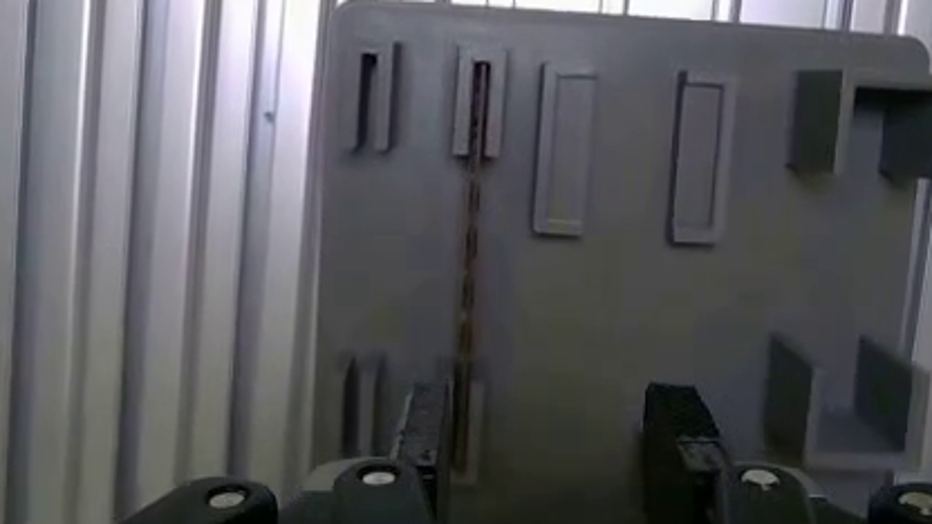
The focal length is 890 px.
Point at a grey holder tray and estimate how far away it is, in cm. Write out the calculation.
Position in the image: (688, 175)
Edges: (319, 296), (900, 336)
Size in pixels = sqrt((900 - 319)**2 + (336 - 296)**2) = 582 px
Real size ~ 20.5 cm
Depth = focal length * real size / size in pixels = 890 * 20.5 / 582 = 31.3 cm
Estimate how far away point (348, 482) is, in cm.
11.2
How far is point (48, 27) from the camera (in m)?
0.306
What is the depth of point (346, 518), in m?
0.101
